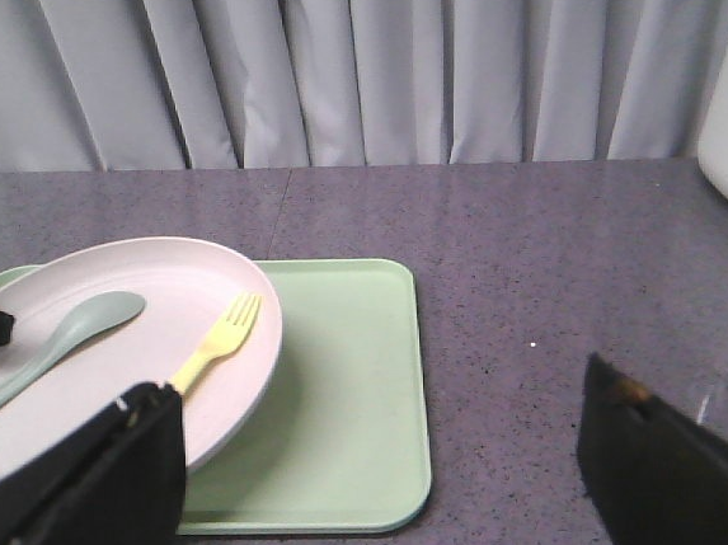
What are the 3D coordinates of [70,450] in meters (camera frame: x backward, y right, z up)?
(-0.089, -0.041, -0.025)

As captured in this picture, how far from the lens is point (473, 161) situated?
29.94 inches

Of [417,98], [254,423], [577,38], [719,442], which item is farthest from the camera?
[417,98]

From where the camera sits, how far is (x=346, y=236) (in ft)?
2.06

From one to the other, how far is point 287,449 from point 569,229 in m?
0.37

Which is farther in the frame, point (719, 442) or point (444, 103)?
point (444, 103)

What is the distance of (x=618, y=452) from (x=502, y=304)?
434mm

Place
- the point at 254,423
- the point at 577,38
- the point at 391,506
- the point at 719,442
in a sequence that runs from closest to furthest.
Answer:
1. the point at 719,442
2. the point at 391,506
3. the point at 254,423
4. the point at 577,38

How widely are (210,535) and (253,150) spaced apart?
1.646 ft

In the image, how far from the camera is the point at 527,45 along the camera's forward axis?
2.249 feet

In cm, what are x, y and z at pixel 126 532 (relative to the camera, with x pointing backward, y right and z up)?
(-9.5, -3.5, -3.9)

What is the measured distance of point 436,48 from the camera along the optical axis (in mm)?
691

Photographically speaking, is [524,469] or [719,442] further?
[524,469]

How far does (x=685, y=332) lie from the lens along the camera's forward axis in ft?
1.61

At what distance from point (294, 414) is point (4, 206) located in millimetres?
481

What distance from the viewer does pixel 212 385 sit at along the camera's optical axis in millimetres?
432

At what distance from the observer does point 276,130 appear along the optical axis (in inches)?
29.18

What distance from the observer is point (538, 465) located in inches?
15.46

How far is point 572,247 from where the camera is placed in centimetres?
59.7

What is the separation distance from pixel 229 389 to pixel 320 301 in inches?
5.34

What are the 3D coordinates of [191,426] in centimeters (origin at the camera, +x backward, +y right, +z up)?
(-39.9, -10.9, -9.7)

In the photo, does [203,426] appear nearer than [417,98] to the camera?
Yes
